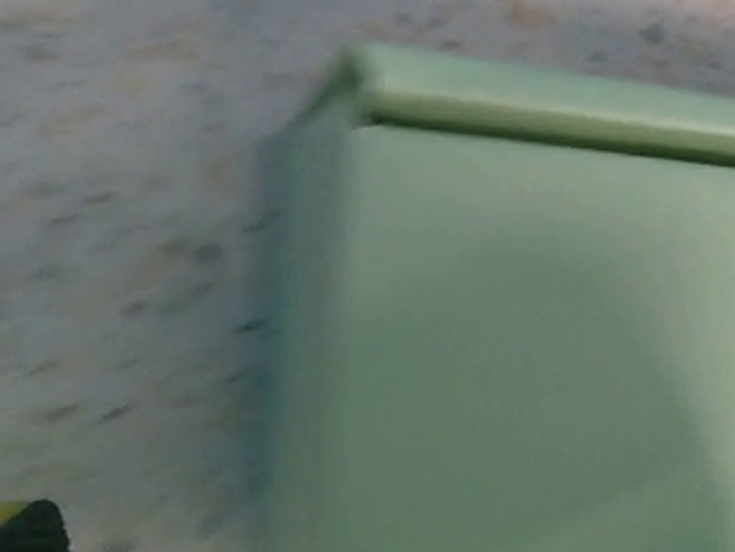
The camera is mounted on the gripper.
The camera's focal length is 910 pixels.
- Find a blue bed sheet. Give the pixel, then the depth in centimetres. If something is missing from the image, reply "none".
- none
- Is point (641, 249) more distant from the camera than 5 cm? Answer yes or no.
- Yes.
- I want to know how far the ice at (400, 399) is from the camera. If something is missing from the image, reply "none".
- none
- What is the direct line distance between the box at (645, 432) and point (597, 362)? If something is missing from the image, reply "none".
- 1.0 cm.
